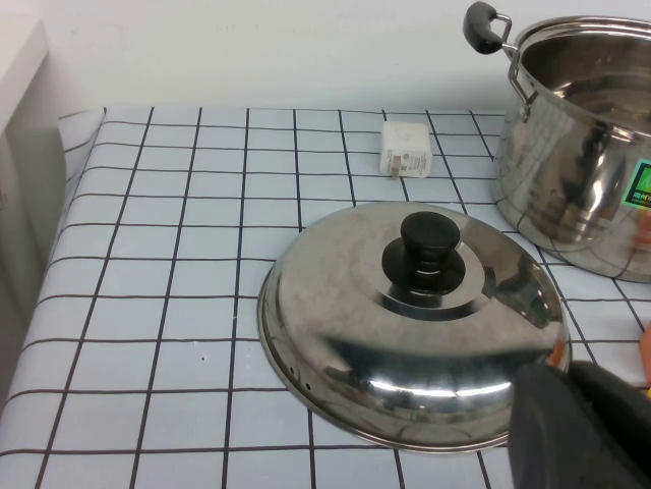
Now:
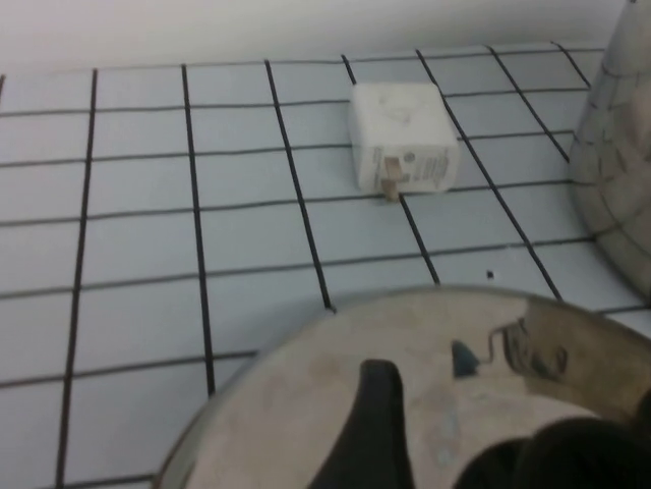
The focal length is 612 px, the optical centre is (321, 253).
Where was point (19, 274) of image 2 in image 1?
[219, 190]
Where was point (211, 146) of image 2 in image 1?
[306, 148]
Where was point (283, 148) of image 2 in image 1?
[343, 151]
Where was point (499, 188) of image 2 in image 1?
[455, 179]
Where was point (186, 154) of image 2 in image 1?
[293, 150]
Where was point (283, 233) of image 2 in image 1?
[338, 187]
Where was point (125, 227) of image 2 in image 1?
[264, 178]
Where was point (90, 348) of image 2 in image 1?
[252, 218]
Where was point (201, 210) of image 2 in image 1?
[299, 174]
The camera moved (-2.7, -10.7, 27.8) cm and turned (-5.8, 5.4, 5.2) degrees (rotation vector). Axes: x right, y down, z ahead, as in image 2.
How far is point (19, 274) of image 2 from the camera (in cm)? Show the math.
Same point in image 1: (219, 190)
Lens distortion: small
With the camera's turn undone = (219, 190) rotated by (5.8, -5.4, -5.2) degrees = (148, 137)
Disparity in y = 137 - 274 = -137 px
Pixels from centre = 137 - 253 = -116 px
Depth = (focal length * move down - pixels from centre * move ahead) / disparity = (612 * (-10.7) - (-116) * 27.8) / (-137) = (-6548.4 - (-3224.8)) / (-137) = -3323.6 / (-137) = 24.3 cm
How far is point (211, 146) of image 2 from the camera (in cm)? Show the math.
Same point in image 1: (306, 148)
Lens distortion: small
With the camera's turn undone = (306, 148) rotated by (5.8, -5.4, -5.2) degrees = (234, 86)
Disparity in y = 86 - 146 = -60 px
Pixels from centre = 86 - 253 = -167 px
Depth = (focal length * move down - pixels from centre * move ahead) / disparity = (612 * (-10.7) - (-167) * 27.8) / (-60) = (-6548.4 - (-4642.6)) / (-60) = -1905.8 / (-60) = 31.8 cm
